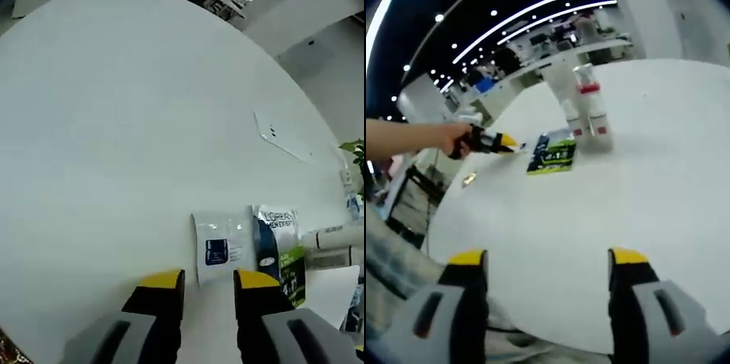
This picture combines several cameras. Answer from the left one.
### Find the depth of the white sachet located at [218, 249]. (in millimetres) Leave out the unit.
137

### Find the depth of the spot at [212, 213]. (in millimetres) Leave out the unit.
146

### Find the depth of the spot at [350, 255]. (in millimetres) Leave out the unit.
134

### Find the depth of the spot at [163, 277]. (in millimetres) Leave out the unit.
98

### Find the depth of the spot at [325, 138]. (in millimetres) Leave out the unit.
629

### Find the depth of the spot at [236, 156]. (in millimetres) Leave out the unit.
186

